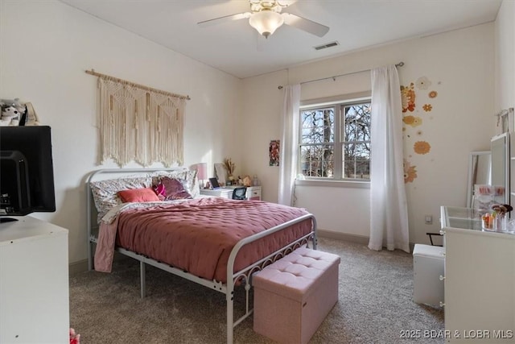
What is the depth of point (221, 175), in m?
4.602
